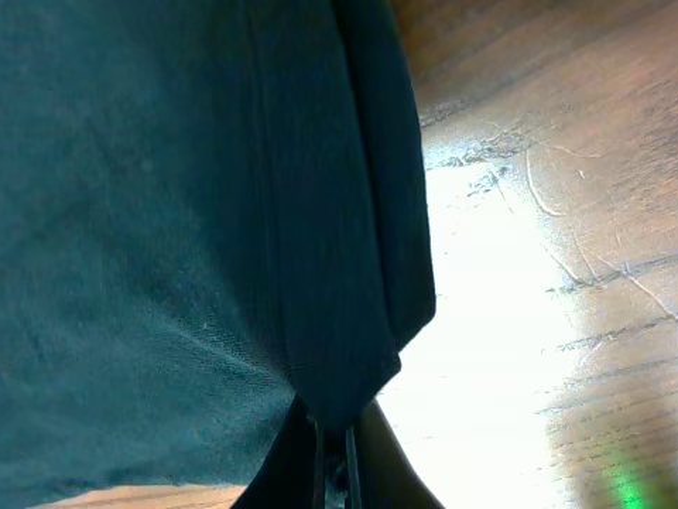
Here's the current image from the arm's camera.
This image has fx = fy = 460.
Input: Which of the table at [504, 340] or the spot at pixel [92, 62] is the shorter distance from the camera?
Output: the spot at pixel [92, 62]
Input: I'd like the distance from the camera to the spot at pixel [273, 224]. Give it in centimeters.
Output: approximately 13.4 centimeters
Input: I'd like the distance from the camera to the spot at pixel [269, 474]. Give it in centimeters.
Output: approximately 6.4 centimeters
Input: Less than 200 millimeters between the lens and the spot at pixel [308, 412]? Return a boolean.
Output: true
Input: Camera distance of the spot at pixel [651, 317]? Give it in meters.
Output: approximately 0.146 meters
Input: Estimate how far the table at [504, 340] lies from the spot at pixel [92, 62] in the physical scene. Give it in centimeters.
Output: approximately 15.9 centimeters
